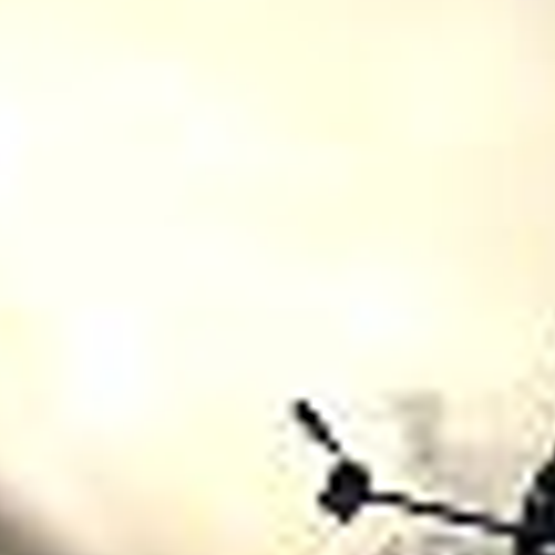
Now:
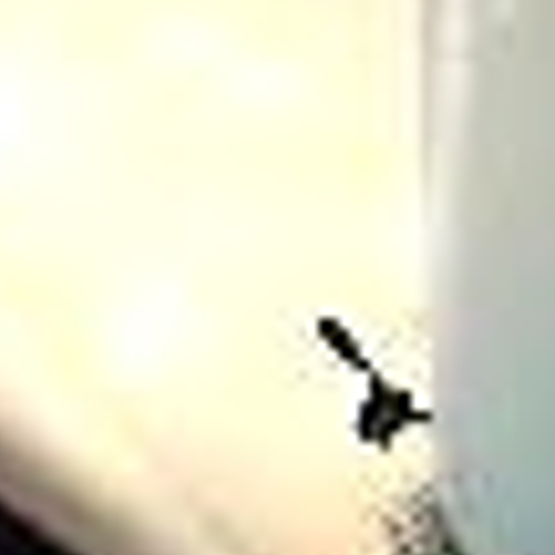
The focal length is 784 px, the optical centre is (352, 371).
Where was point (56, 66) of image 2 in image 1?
[62, 146]
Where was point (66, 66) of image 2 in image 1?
[72, 147]
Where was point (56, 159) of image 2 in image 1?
[51, 227]
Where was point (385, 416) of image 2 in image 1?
[348, 492]
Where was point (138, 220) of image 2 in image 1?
[124, 291]
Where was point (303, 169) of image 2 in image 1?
[287, 262]
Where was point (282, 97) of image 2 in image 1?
[275, 198]
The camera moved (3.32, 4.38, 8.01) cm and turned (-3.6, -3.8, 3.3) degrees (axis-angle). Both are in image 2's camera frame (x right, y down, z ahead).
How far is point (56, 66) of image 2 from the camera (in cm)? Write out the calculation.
Same point in image 1: (62, 146)
Lens distortion: too large to triangulate
Depth: about 93.9 cm
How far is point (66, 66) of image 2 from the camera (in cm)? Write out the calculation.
Same point in image 1: (72, 147)
Lens distortion: too large to triangulate
Depth: about 93.2 cm
